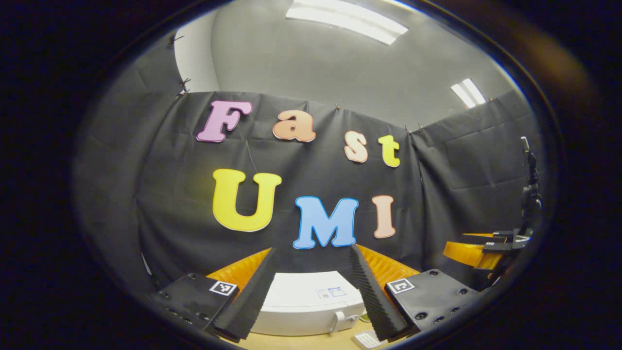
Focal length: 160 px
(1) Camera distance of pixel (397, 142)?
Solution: 114.8 cm
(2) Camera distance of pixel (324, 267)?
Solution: 71.6 cm
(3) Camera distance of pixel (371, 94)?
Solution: 203.4 cm
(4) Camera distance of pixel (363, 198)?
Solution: 90.1 cm
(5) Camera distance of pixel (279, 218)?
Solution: 72.8 cm
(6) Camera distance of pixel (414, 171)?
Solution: 105.0 cm
